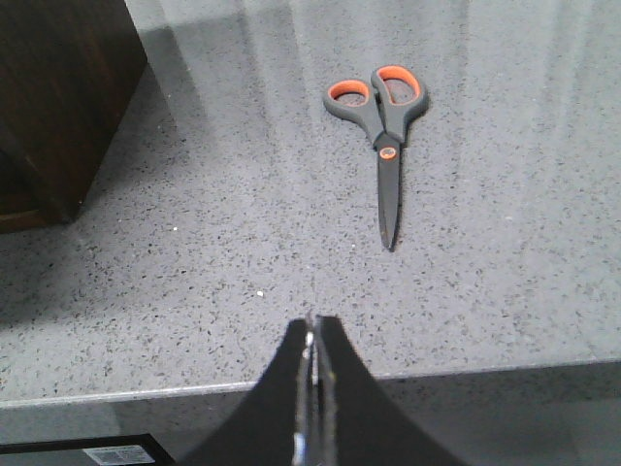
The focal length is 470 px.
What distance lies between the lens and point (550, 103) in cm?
34.8

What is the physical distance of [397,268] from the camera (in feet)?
0.85

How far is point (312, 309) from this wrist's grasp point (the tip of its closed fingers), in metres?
0.13

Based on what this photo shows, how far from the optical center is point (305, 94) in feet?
1.36

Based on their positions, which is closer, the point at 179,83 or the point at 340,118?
the point at 340,118

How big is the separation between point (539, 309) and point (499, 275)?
0.03 meters

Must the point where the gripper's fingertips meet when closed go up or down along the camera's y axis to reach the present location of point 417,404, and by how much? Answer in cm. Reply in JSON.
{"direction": "down", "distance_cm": 5.5}

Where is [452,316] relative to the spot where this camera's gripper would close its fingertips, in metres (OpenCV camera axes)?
(0.067, 0.014, 0.115)

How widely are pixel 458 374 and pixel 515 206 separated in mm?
115

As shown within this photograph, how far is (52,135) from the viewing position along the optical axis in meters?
0.32

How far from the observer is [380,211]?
11.40 inches

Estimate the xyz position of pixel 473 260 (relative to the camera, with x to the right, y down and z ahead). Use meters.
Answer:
(0.086, 0.020, 0.255)

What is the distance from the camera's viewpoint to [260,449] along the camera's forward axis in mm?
65

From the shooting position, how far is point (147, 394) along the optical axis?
22.9 cm

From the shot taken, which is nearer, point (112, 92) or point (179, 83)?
point (112, 92)

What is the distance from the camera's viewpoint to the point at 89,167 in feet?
1.18

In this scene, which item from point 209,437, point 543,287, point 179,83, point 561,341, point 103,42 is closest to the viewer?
point 209,437

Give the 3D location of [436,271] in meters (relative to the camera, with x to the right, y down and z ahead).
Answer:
(0.065, 0.026, 0.254)

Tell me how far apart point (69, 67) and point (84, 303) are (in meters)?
0.18

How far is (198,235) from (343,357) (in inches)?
8.91

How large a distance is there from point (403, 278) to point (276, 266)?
0.238ft

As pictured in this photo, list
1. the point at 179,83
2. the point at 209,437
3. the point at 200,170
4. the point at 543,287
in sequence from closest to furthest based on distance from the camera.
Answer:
the point at 209,437 → the point at 543,287 → the point at 200,170 → the point at 179,83

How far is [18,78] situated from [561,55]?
1.307ft

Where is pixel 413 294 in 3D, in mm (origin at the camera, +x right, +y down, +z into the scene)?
(51, 37, 245)

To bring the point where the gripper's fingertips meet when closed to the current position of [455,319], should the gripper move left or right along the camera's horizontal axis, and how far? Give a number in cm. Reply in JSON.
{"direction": "right", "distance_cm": 6.8}

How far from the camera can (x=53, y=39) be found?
0.34 m

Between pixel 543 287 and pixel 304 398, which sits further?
pixel 543 287
